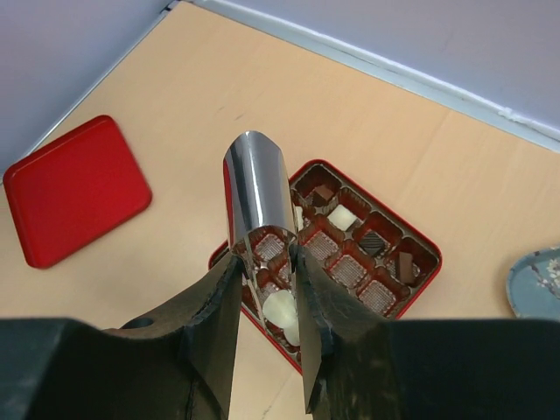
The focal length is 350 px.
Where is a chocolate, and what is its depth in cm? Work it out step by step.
Location: (372, 244)
Opposite edges: (364, 235), (381, 252)
Size in pixels = √((381 - 364)² + (252 - 235)²) = 24 px
True size ≈ 2.6 cm
Distance from the camera = focal length · true size / size in pixels = 350 · 2.6 / 24 = 37.9 cm
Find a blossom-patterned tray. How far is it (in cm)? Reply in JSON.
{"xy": [534, 279], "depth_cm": 37.1}
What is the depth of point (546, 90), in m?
0.417
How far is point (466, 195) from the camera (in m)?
0.420
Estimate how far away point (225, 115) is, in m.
0.506
